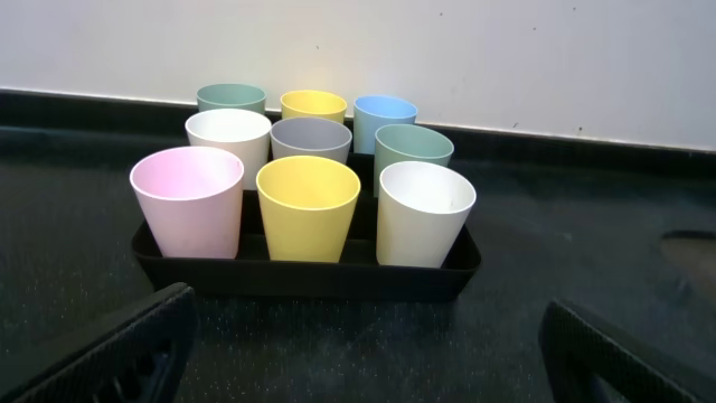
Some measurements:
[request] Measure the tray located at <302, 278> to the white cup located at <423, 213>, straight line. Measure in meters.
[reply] 0.099 meters
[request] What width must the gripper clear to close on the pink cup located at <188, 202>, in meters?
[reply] 0.067 meters
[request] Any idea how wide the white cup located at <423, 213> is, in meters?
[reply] 0.062 meters
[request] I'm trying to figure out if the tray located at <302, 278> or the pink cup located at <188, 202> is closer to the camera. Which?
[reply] The pink cup
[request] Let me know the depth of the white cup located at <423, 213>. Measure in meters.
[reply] 0.244 meters
